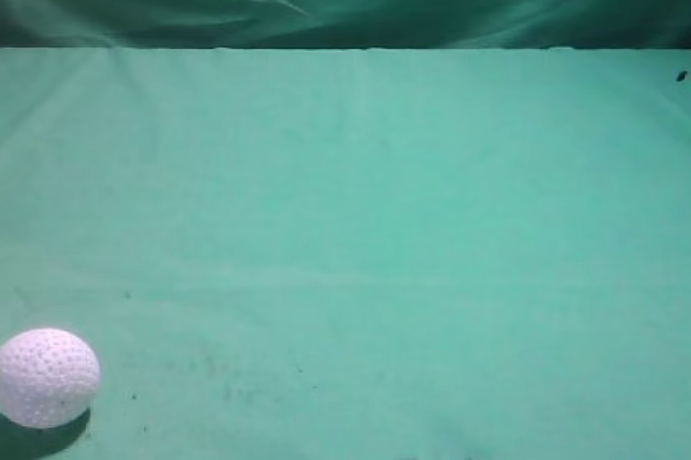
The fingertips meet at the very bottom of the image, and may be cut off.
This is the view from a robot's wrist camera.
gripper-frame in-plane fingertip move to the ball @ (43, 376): Left: 14.7 centimeters / down: 7.4 centimeters
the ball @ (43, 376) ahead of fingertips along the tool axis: 15.5 centimeters
